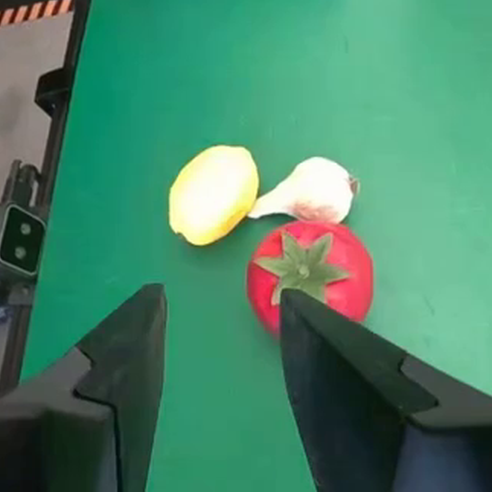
If a person described the yellow lemon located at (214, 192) as being to the left of the round red toy fruit located at (311, 258) here, did they make an error?
=> no
If this photo were flipped top-to-bottom, which side of the yellow lemon would the round red toy fruit located at (311, 258) be on: right or left?
=> right
